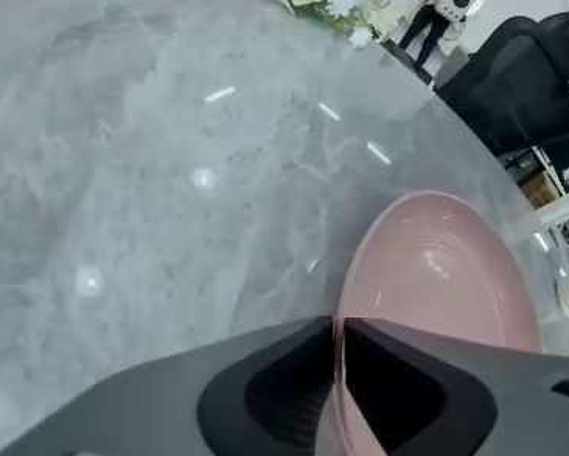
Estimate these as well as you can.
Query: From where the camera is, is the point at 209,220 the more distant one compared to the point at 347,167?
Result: No.
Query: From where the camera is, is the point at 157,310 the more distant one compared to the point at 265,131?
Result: No.
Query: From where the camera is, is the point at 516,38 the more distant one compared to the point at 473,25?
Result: No.
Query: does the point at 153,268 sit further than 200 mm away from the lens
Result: No.
